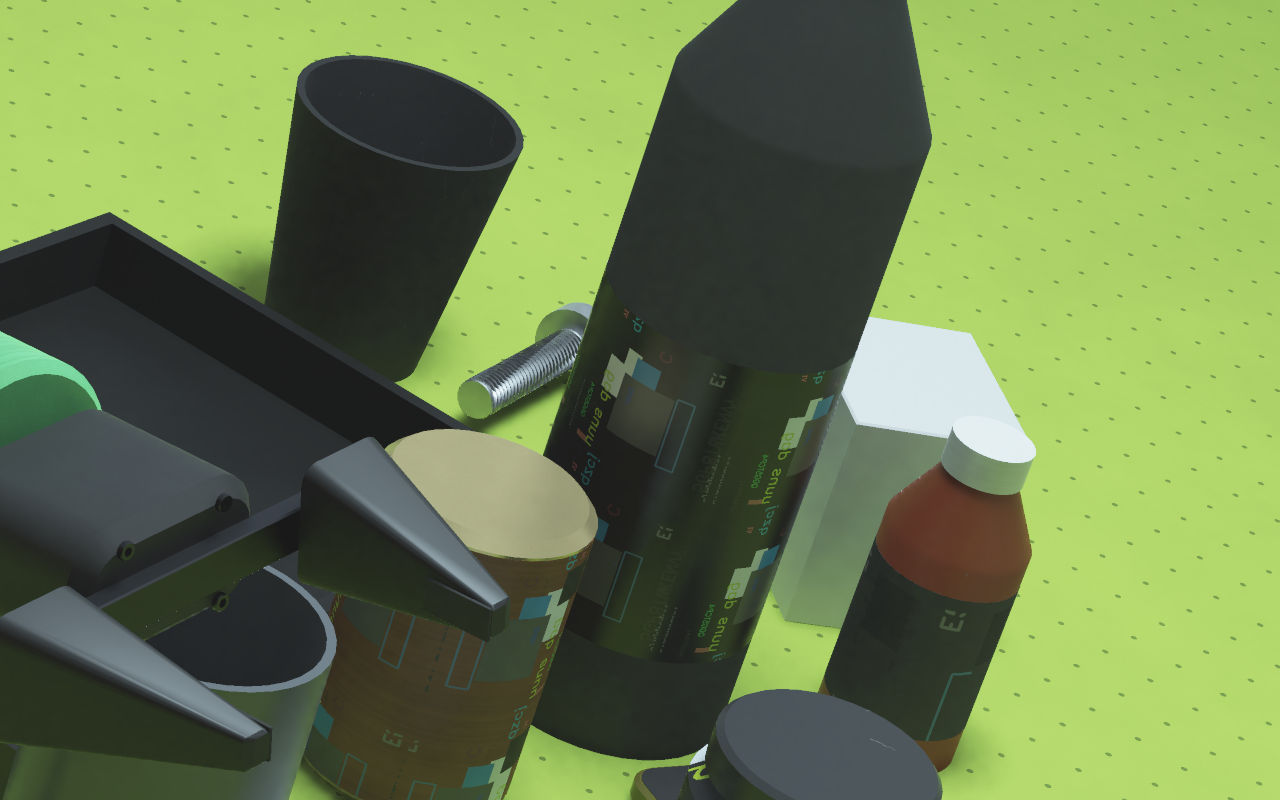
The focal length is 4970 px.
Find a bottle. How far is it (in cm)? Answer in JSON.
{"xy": [938, 589], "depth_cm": 169.8}
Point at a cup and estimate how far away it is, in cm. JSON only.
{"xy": [383, 203], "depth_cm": 181.7}
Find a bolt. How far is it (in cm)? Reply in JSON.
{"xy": [528, 364], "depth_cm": 187.0}
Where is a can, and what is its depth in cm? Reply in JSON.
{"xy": [444, 681], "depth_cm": 158.4}
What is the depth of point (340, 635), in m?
1.60
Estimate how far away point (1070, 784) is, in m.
1.76
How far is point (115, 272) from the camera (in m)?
1.86
